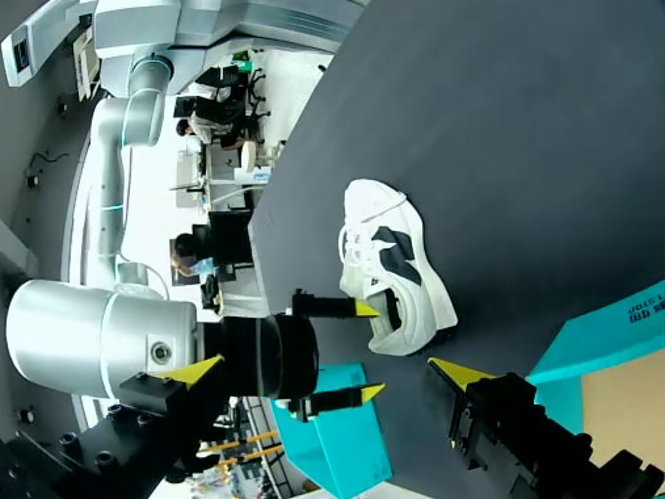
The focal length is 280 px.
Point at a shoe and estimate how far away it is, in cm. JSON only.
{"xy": [398, 273], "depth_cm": 34.9}
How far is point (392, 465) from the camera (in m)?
0.483
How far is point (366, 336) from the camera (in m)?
0.541
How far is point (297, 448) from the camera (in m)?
0.738
